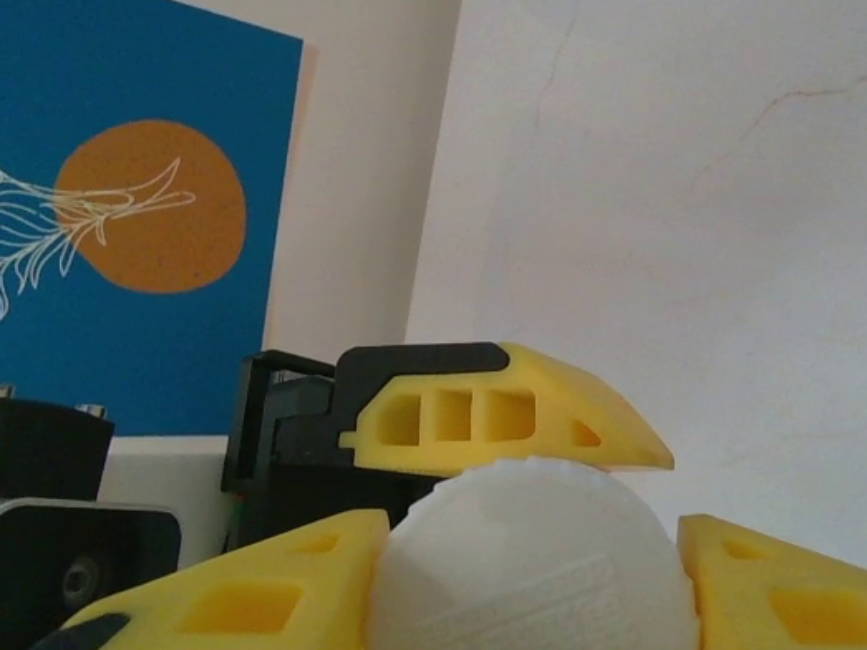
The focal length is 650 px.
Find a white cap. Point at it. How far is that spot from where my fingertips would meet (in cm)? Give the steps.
Where the fingertips would meet: pixel (534, 546), depth ≈ 9.4 cm
White cap: pixel (534, 586), depth ≈ 7.5 cm
Ahead = object depth - fingertip depth = 7.5 - 9.4 = -1.9 cm
Right of the fingertips ≈ 0.0 cm
Down from the fingertips ≈ -0.2 cm
Distance = sqrt(ahead^2 + right^2 + down^2) = sqrt((-1.9)^2 + 0.0^2 + (-0.2)^2) = 1.9 cm
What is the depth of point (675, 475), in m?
0.362
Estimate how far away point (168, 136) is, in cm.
59.8
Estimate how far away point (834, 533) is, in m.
0.284
